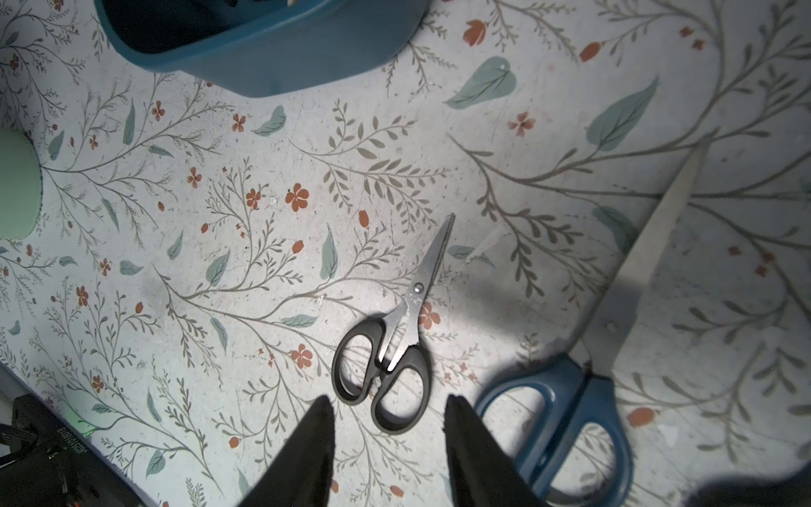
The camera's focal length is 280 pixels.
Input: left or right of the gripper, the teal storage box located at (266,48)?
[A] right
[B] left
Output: [B]
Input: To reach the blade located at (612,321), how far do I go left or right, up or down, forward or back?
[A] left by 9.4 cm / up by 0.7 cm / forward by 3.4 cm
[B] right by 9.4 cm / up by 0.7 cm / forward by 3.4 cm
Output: [B]
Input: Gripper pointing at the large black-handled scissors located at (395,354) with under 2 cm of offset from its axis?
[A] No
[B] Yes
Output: [A]
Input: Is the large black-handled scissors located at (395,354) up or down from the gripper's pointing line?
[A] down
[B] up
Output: [A]
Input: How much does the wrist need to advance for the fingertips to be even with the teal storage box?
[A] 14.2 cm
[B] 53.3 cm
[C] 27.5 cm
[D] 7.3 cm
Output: [D]
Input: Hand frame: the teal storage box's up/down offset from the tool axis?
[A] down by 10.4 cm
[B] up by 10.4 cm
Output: [B]
